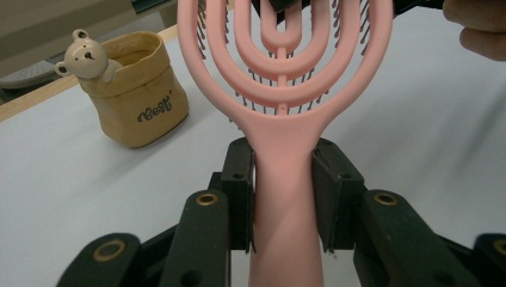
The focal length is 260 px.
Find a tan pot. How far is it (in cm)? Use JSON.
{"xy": [140, 102], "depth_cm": 21.8}
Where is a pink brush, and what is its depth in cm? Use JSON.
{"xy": [283, 132], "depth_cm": 8.1}
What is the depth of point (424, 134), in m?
0.214
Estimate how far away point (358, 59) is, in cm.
29.6
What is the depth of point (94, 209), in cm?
20.7
